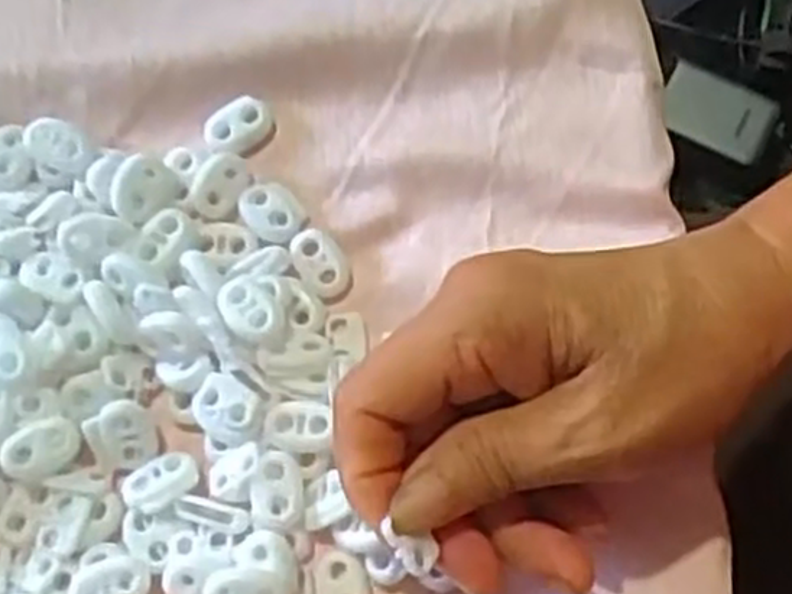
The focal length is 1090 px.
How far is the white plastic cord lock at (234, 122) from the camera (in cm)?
35.5
